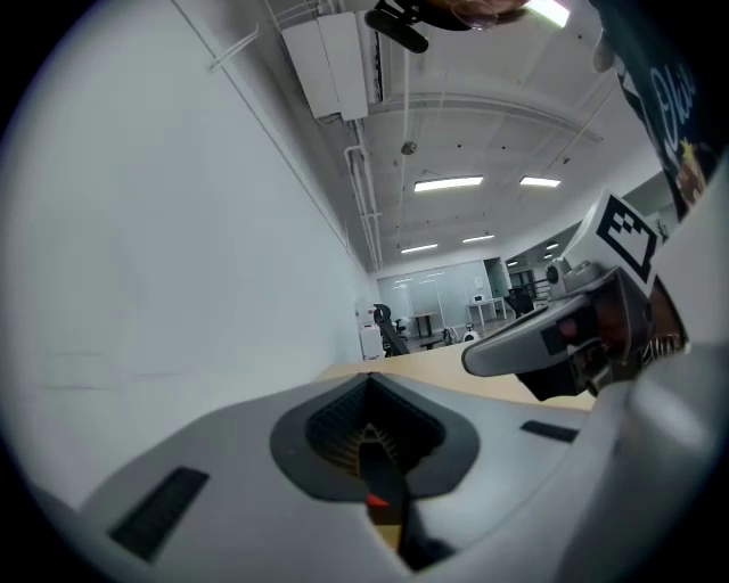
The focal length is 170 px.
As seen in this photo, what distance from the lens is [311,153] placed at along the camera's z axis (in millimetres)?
1504

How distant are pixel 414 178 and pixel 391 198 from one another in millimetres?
638

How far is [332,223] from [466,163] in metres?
2.70

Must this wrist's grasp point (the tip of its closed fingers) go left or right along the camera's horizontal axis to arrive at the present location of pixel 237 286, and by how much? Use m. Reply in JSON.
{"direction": "left", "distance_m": 0.398}

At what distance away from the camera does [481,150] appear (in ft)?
6.75

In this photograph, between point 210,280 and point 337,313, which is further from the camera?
point 337,313

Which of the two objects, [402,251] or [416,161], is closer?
[416,161]

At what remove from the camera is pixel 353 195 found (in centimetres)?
290.8

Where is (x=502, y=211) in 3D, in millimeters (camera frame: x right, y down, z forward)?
(4088, -2387, 4048)

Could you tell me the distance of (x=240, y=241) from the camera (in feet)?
1.60

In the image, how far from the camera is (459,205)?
3.70 metres

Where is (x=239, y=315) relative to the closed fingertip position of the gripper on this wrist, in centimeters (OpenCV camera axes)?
(-38.4, 2.1, 33.5)

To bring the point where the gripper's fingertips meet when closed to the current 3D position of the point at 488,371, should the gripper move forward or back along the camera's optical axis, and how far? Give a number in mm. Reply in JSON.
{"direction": "back", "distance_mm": 18}

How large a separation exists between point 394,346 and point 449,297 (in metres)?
4.08

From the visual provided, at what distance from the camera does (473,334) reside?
2434 millimetres

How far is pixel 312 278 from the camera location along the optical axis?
3.484 ft

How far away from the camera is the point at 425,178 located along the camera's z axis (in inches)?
107.41

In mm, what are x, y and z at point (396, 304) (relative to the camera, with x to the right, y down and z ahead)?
(904, 390, 4888)

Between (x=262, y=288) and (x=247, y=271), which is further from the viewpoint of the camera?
(x=262, y=288)

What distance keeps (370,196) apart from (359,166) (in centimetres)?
46.6

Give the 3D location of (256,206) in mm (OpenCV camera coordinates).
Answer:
(-437, -340, 583)

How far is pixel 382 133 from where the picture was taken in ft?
5.80

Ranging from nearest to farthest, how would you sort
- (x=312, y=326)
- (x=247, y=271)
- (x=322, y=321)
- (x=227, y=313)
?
(x=227, y=313) < (x=247, y=271) < (x=312, y=326) < (x=322, y=321)

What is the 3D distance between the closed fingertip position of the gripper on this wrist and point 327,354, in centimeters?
105.2

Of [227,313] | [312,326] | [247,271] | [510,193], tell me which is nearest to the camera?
[227,313]

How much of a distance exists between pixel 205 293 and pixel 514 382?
2.890ft

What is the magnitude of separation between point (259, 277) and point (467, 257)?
5360 mm
